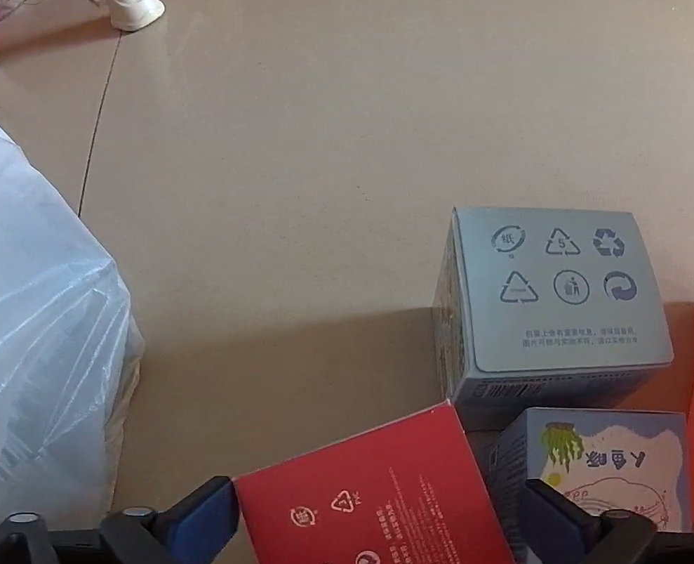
1. need distance the point at (693, 351) to the point at (226, 65)
Measure in cm.
Approx. 40.6 cm
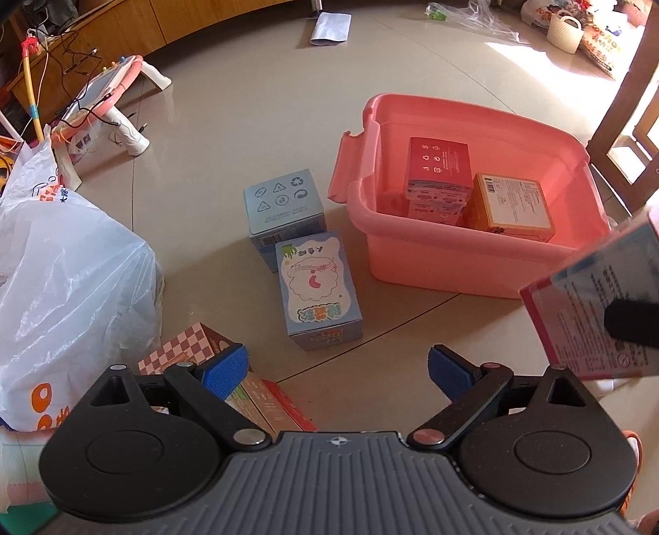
2. need distance the point at (112, 216) to the point at (360, 362)
Measure in cm.
Approx. 52.7 cm
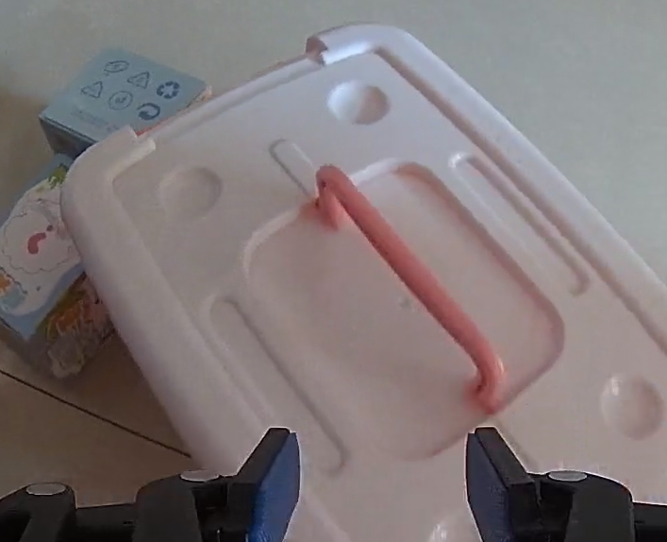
3. need distance the point at (270, 175) to the point at (0, 46)
Measure in cm.
Approx. 40.7 cm
